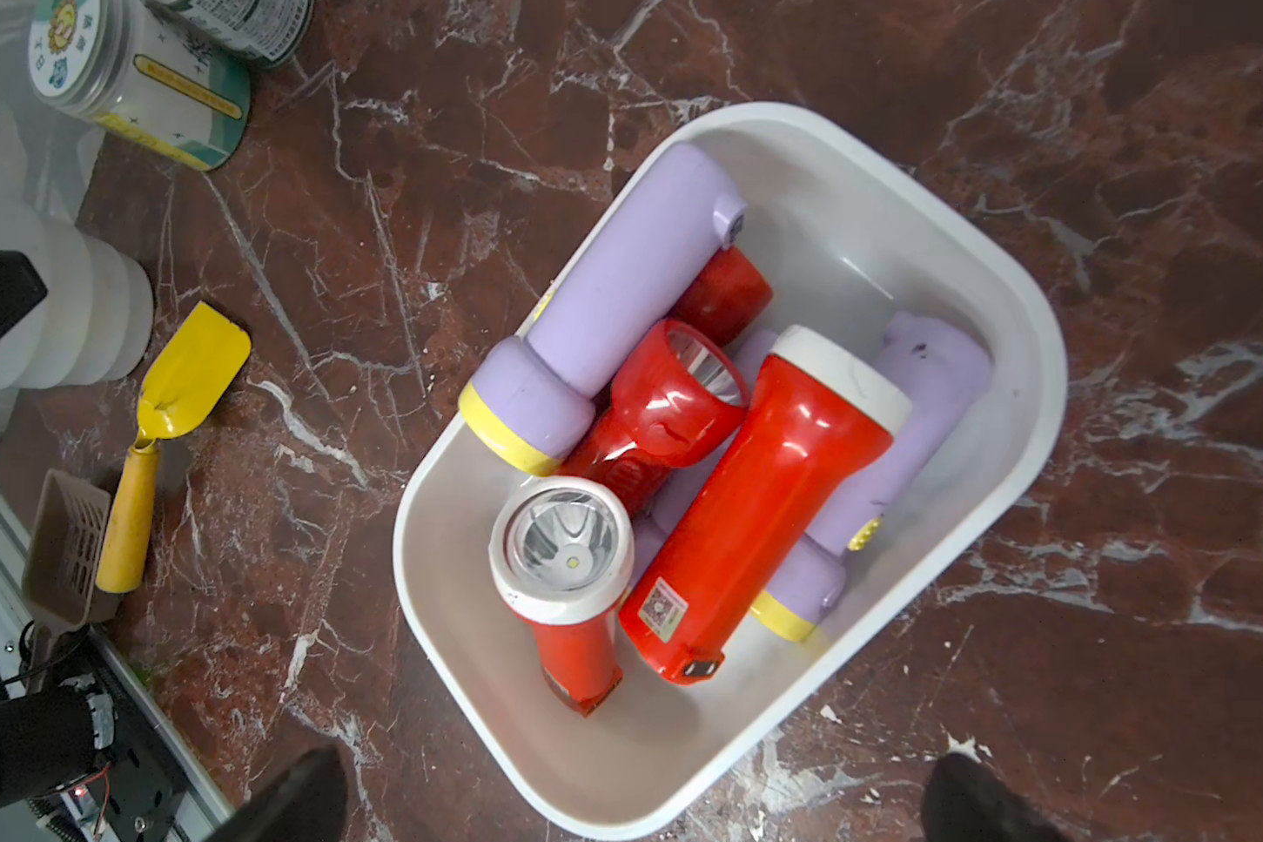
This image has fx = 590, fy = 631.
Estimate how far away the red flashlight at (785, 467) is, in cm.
18.3
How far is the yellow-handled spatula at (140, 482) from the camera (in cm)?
39.3
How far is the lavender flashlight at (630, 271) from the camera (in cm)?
19.6
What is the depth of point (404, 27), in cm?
35.9
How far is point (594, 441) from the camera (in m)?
0.224
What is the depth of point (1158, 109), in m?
0.216
